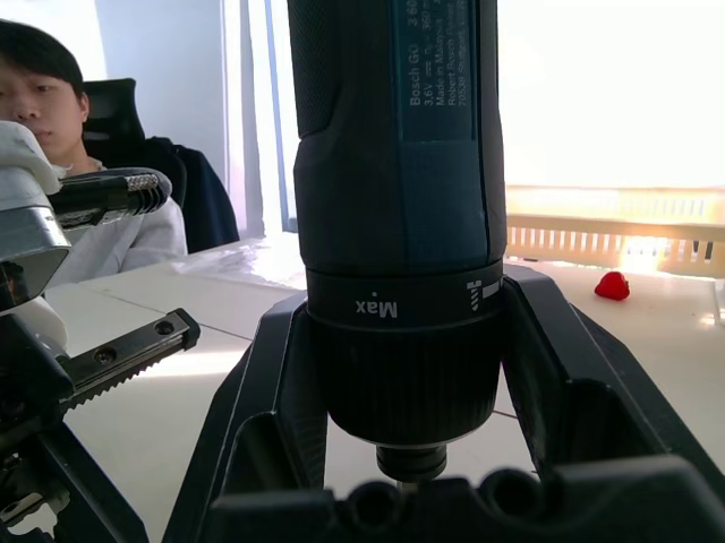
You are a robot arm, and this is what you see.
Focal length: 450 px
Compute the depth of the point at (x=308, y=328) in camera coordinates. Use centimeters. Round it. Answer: 8 cm or so.
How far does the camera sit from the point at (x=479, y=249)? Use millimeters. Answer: I'd say 71 mm.
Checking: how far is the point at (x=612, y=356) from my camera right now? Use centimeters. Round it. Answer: About 6 cm from the camera.
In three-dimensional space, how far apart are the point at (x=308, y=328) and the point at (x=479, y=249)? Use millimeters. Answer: 35 mm or so.
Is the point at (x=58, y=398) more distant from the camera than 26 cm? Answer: No
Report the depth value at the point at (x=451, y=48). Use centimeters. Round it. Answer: About 6 cm.
